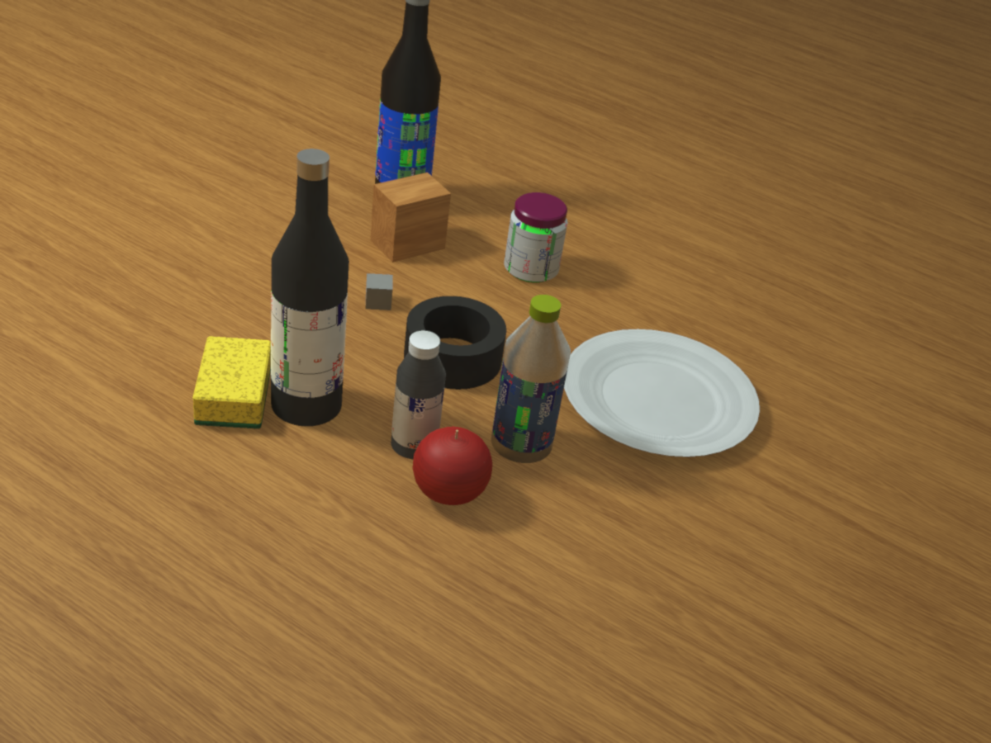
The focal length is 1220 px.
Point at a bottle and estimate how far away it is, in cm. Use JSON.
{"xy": [309, 305], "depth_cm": 118.9}
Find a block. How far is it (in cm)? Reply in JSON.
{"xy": [410, 216], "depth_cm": 151.9}
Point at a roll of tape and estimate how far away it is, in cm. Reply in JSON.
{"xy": [465, 328], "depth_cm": 142.6}
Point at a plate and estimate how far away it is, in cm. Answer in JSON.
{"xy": [661, 392], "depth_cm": 139.7}
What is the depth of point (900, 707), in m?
1.087
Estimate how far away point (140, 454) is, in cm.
122.5
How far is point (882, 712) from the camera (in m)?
1.081
